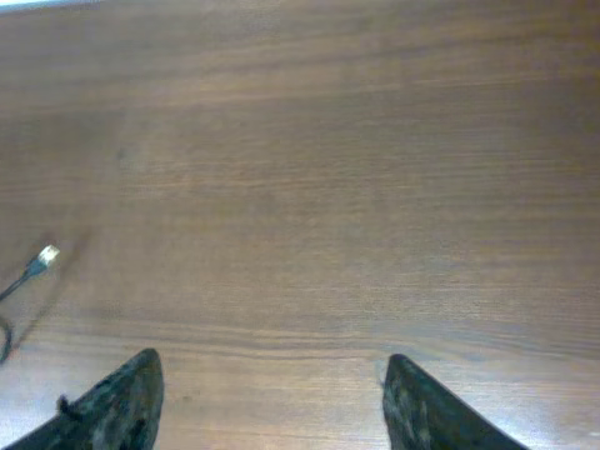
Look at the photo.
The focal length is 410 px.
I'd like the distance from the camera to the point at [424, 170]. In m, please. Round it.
It's roughly 0.42 metres from the lens.

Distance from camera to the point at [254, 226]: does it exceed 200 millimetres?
yep

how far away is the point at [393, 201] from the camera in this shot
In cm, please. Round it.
It's roughly 41 centimetres from the lens.

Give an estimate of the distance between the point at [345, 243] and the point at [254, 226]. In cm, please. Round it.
They're about 9 centimetres apart.

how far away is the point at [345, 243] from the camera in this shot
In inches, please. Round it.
It's roughly 16 inches from the lens.

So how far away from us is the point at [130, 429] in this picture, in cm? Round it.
Roughly 8 centimetres.

